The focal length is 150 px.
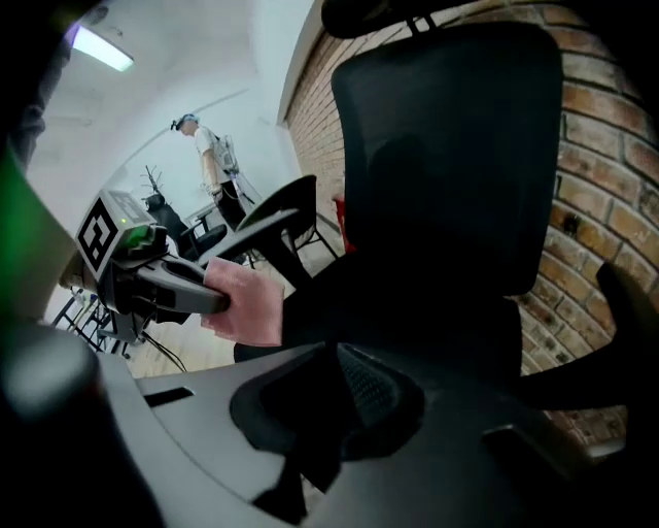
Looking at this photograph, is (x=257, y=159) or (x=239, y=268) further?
(x=257, y=159)

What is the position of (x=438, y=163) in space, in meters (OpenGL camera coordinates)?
(0.204, 0.195, -0.239)

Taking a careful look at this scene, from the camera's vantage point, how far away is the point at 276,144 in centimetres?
186.0

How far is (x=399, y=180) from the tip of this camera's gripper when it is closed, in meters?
0.35

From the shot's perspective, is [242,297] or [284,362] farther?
[242,297]

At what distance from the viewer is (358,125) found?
0.31 m

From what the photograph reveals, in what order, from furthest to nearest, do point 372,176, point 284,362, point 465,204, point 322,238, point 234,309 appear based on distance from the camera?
point 322,238
point 372,176
point 465,204
point 234,309
point 284,362

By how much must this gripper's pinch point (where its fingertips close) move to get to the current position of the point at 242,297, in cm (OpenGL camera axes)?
(-9.8, 1.3, -5.7)

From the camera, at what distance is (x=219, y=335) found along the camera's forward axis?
152 mm

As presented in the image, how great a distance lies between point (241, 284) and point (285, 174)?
244.5cm

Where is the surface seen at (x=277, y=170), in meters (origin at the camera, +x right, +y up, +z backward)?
(-0.826, 1.371, -2.033)

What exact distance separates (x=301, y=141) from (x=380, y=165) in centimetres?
174.4

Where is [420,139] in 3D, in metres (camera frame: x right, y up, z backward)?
(0.177, 0.251, -0.242)

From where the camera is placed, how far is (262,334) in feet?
0.55

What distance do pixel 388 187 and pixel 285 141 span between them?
2.37 metres

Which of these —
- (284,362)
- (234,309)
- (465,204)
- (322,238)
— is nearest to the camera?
(284,362)

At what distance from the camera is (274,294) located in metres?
0.18

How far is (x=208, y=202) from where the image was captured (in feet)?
5.10

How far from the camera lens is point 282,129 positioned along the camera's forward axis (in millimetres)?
1774

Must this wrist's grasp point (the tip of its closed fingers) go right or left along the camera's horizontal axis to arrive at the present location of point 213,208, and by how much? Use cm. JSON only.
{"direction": "left", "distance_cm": 147.2}

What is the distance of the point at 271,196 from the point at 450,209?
57.3cm

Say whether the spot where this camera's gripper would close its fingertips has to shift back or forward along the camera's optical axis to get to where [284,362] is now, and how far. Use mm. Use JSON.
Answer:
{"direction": "back", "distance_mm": 33}

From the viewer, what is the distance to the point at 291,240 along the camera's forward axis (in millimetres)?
726

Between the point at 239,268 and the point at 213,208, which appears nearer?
the point at 239,268

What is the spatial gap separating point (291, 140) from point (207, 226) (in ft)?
5.38

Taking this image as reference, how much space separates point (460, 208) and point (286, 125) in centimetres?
250.4

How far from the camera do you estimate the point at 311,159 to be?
4.875ft
